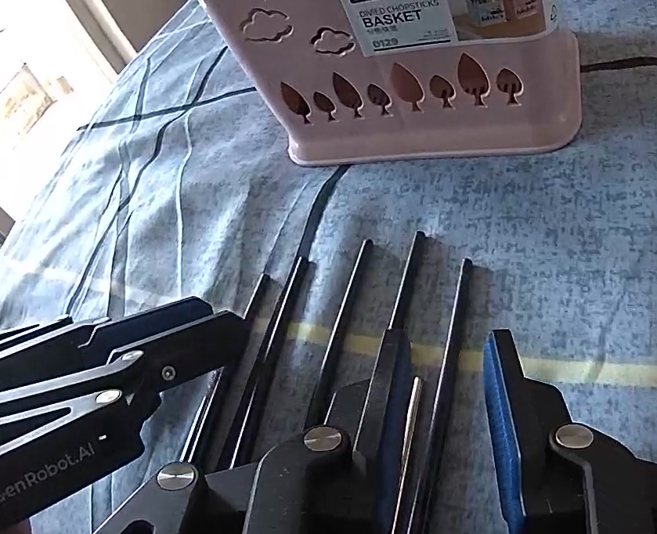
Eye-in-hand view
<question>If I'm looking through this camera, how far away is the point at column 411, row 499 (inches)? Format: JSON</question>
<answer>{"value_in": 5.2}</answer>
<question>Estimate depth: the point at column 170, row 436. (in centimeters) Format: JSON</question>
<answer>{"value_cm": 18.8}</answer>
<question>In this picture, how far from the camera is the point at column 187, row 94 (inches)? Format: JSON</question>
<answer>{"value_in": 14.0}</answer>
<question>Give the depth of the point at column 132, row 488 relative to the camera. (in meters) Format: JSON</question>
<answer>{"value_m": 0.182}</answer>
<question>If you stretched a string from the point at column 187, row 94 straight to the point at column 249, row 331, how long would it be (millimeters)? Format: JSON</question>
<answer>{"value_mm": 240}</answer>
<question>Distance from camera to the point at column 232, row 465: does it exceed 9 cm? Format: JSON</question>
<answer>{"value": true}</answer>
